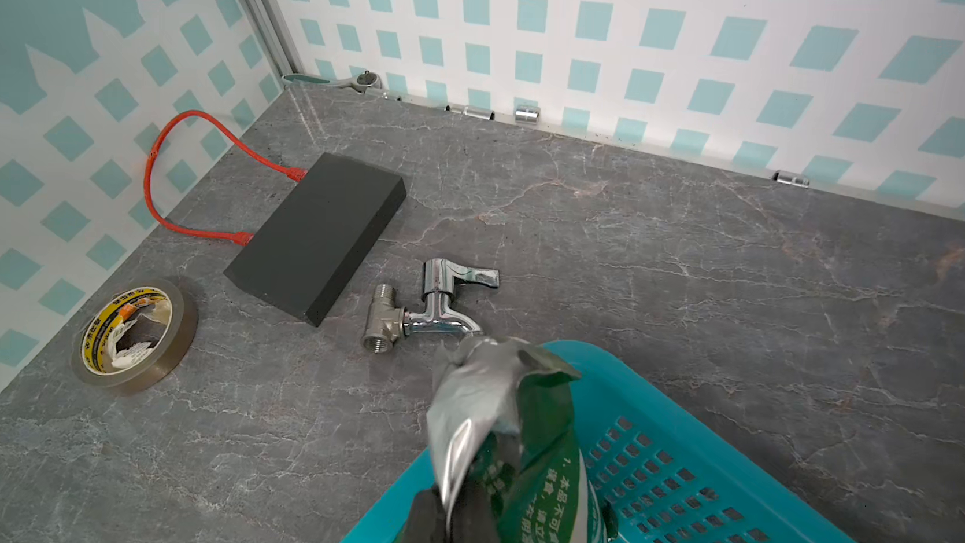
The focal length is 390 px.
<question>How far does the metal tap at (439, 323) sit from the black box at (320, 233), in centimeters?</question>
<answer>Roughly 14.4 centimeters in a straight line.</answer>
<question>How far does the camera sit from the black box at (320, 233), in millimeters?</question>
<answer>The black box at (320, 233) sits about 363 millimeters away.</answer>
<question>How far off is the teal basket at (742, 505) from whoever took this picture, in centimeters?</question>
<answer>Roughly 16.1 centimeters.</answer>
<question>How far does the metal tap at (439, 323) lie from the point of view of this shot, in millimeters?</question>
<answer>I'd say 314 millimeters.</answer>
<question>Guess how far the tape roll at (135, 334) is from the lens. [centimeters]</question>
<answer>Depth: 35.1 centimeters.</answer>
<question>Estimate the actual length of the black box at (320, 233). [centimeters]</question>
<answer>About 16.3 centimeters, I think.</answer>
